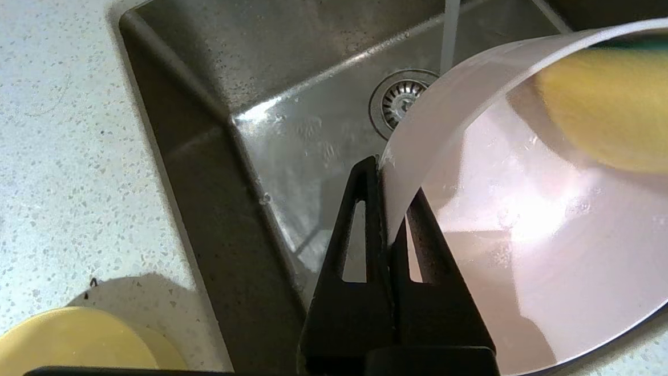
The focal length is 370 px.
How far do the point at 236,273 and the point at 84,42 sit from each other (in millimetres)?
238

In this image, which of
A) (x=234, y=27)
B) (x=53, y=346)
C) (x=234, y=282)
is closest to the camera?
(x=53, y=346)

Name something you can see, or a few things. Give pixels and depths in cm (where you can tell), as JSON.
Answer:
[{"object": "yellow bowl", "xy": [62, 348], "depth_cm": 20.5}, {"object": "pink bowl", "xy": [546, 216]}]

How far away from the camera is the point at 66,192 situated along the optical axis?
273 millimetres

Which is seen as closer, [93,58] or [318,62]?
[93,58]

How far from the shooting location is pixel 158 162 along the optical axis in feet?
0.907

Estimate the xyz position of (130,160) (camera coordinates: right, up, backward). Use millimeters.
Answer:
(-150, 20, -275)

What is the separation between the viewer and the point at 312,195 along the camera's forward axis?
19.30 inches

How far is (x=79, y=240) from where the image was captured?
25.8 cm

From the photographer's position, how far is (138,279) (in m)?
0.243

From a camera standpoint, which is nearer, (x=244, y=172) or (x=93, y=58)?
(x=93, y=58)

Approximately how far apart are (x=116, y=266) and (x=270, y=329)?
14.0cm

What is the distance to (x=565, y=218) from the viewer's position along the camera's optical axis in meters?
0.170

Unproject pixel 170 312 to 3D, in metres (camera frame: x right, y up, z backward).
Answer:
(-0.102, -0.078, -0.233)

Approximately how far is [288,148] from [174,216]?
0.268 m

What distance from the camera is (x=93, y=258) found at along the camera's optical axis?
25.2 cm

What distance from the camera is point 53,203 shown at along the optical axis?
27.1cm

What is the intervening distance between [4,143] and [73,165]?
0.068 meters
